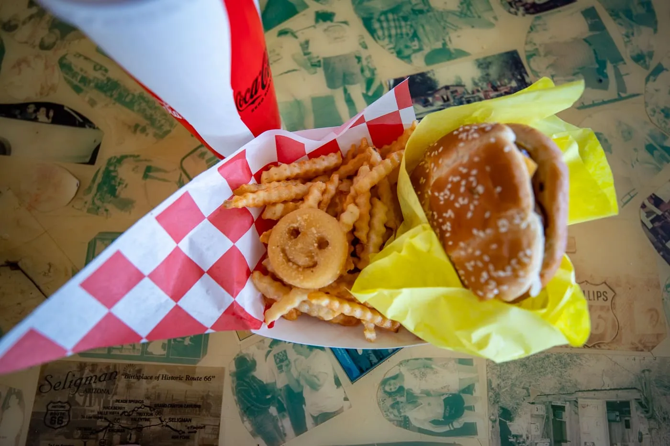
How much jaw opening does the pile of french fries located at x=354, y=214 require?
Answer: 4.4 inches or so.
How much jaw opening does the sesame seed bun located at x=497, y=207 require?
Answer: 3.9 inches or so.
